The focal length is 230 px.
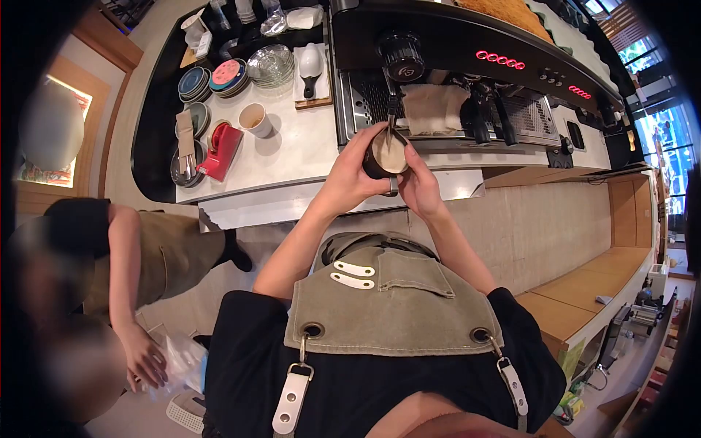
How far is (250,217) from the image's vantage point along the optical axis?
0.651 m

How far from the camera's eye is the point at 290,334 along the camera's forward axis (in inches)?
8.17

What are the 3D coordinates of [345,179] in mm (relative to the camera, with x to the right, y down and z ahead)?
(-21, -60, 319)

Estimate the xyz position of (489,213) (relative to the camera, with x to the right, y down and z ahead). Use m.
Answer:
(1.013, -0.058, 1.542)

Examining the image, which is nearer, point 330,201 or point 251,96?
point 330,201

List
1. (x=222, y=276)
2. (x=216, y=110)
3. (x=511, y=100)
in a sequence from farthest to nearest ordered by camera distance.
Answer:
(x=222, y=276) → (x=216, y=110) → (x=511, y=100)

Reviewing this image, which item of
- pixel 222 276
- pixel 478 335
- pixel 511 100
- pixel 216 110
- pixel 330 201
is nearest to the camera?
pixel 478 335

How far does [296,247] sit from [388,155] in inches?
8.33

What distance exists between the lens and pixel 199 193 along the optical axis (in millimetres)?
562

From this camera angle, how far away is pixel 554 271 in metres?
1.598

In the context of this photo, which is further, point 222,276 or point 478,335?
point 222,276

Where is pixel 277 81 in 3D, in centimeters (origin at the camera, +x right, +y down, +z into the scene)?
(-25.9, -43.8, 57.2)

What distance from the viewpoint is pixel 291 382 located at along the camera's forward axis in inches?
6.42

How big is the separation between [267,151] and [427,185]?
463 mm

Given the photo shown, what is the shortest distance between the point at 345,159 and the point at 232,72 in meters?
0.586

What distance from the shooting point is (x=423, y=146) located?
57.7cm

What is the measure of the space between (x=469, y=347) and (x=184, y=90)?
959mm

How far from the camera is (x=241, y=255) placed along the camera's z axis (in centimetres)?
146.4

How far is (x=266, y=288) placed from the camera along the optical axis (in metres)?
0.361

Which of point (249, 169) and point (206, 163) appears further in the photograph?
point (249, 169)

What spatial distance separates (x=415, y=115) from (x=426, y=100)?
0.172 feet

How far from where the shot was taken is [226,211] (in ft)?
2.098

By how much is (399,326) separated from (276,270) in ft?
0.768
